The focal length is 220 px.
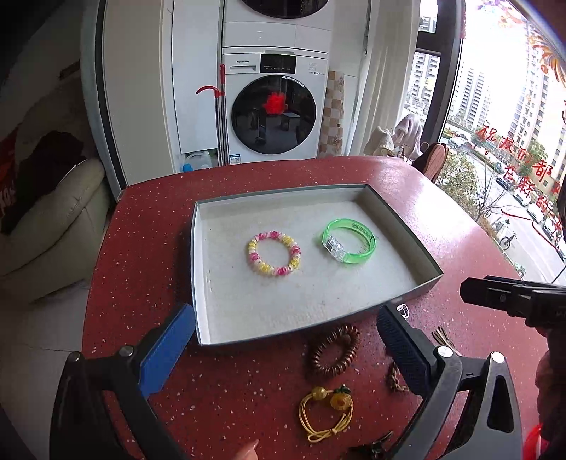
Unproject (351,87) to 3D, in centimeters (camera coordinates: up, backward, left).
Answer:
(104.9, -116.8, -44.7)

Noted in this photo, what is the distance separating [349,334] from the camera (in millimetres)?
191

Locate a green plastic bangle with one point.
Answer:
(348,241)

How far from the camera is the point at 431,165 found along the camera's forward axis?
72.9 cm

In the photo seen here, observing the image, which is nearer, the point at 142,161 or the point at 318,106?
the point at 142,161

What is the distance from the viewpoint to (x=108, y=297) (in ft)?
0.684

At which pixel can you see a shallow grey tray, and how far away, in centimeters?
(194, 269), 21.9 centimeters

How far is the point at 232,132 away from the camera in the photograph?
3.533 ft

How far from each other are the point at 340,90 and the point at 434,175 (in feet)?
2.587

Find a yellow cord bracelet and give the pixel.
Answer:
(327, 410)

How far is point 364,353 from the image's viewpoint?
7.53 inches

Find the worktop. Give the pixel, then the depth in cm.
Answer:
(148, 247), 27.2 cm

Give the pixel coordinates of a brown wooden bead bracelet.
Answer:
(335, 351)

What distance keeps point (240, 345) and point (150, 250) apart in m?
0.198

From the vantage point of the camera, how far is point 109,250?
0.852 ft

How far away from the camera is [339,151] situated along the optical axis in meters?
1.398

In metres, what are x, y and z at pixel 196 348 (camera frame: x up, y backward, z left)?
(-0.105, -0.185, 0.088)

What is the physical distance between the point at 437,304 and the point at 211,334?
280 millimetres

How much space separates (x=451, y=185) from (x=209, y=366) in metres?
4.584

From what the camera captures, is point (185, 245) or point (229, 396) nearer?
point (229, 396)

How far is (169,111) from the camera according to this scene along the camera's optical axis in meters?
0.831
